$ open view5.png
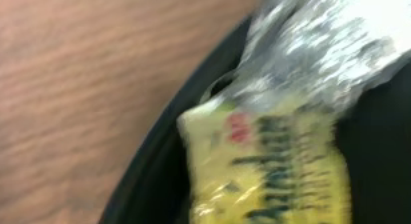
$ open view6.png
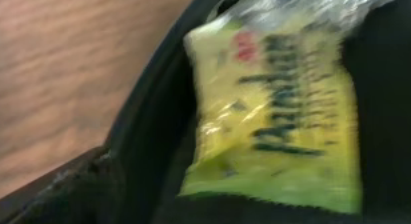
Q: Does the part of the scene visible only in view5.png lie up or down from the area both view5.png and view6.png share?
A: Up
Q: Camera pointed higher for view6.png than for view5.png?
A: No
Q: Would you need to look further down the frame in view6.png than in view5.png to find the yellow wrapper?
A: No
